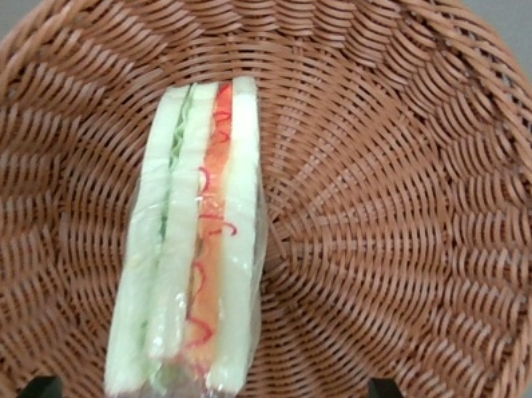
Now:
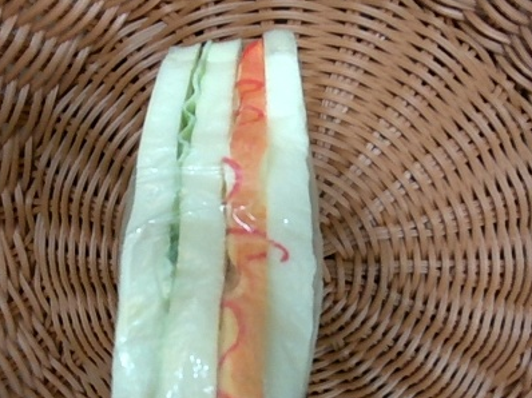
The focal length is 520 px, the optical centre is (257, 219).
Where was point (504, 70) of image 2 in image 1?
[406, 103]
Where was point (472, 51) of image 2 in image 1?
[383, 89]
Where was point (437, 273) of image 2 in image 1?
[364, 249]
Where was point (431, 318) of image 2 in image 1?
[361, 283]
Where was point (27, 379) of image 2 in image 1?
[54, 341]
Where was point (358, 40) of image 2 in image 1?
[302, 82]
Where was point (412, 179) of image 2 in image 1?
[343, 181]
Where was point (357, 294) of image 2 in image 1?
[306, 267]
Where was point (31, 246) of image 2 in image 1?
[56, 237]
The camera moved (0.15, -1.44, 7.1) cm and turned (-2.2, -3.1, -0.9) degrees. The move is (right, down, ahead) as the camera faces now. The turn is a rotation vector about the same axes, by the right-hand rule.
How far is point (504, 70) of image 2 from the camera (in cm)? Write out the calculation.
In image 1: (406, 103)
Lens distortion: small
Without the rotation = (406, 103) rotated by (2.2, 3.1, 0.9) degrees = (441, 82)
Shift in x = 441 - 504 = -63 px
Pixels from centre = 441 - 257 = 184 px
Depth = (focal length * move right - pixels from centre * move ahead) / shift = (520 * 0.15 - 184 * 7.1) / (-63) = (78 - 1306.4) / (-63) = -1228.4 / (-63) = 19.5 cm
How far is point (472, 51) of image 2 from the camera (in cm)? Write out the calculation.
In image 1: (383, 89)
Lens distortion: small
Without the rotation = (383, 89) rotated by (2.2, 3.1, 0.9) degrees = (417, 68)
Shift in x = 417 - 472 = -55 px
Pixels from centre = 417 - 257 = 160 px
Depth = (focal length * move right - pixels from centre * move ahead) / shift = (520 * 0.15 - 160 * 7.1) / (-55) = (78 - 1136) / (-55) = -1058 / (-55) = 19.2 cm
